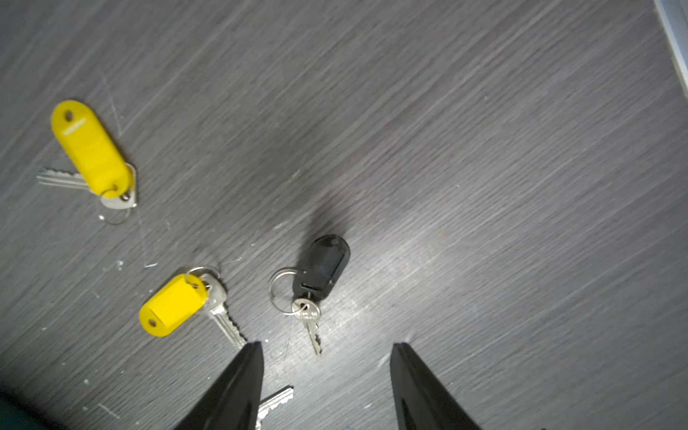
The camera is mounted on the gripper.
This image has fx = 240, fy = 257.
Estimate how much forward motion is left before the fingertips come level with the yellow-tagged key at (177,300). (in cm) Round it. 4cm forward.
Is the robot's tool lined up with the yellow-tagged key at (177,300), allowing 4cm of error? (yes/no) No.
